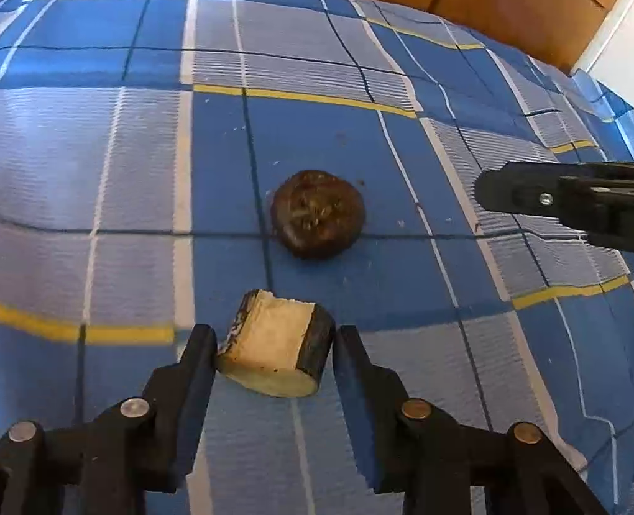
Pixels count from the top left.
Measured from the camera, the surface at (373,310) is 0.172 meters away.
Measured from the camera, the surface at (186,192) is 0.173 meters away.
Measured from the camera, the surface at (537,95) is 0.364 meters away.
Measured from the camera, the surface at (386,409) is 0.081 meters away.
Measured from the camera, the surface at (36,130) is 0.158 meters away.
